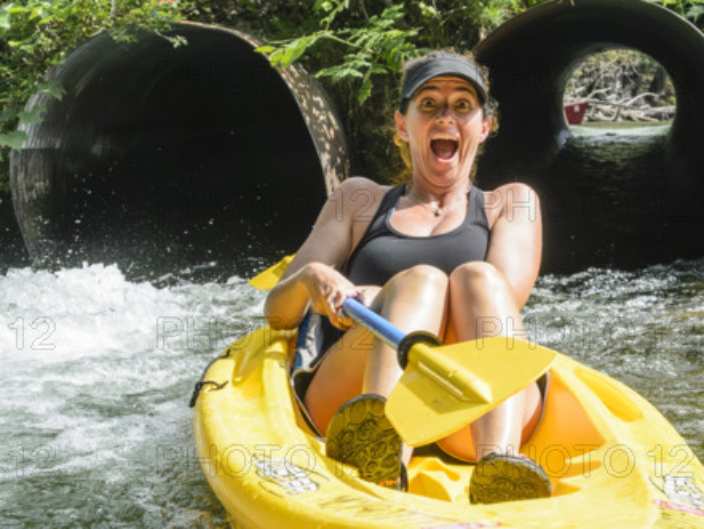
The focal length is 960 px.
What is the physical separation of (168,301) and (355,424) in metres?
3.36

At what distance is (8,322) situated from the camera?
4.87 metres

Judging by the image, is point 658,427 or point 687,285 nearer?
point 658,427

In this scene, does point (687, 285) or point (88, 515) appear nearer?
point (88, 515)

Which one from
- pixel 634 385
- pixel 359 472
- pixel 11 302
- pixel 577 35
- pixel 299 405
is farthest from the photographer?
pixel 577 35

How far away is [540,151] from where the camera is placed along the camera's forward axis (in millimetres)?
8277

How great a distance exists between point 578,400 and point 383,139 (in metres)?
4.12

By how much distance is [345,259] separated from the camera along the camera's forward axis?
2842 mm

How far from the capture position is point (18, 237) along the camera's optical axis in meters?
6.74

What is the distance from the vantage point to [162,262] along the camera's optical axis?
6387 millimetres

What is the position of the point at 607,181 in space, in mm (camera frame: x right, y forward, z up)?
(2129, 8068, 694)

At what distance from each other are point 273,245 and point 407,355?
15.0ft

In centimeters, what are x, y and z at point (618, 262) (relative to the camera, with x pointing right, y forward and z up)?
(169, 616, 1)

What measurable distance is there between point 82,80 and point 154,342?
1.97 m

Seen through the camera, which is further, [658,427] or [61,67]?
[61,67]

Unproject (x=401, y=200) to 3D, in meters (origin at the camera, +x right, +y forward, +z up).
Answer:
(0.15, 2.84, 0.19)

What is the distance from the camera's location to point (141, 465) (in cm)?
295

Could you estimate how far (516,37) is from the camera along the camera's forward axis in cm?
555

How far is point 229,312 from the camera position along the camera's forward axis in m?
5.08

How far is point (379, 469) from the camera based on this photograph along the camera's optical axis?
209cm

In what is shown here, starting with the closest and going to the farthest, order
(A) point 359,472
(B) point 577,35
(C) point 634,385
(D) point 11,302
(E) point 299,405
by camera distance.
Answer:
(A) point 359,472 < (E) point 299,405 < (C) point 634,385 < (D) point 11,302 < (B) point 577,35

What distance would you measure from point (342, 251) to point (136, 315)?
251cm

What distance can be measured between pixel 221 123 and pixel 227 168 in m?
0.35
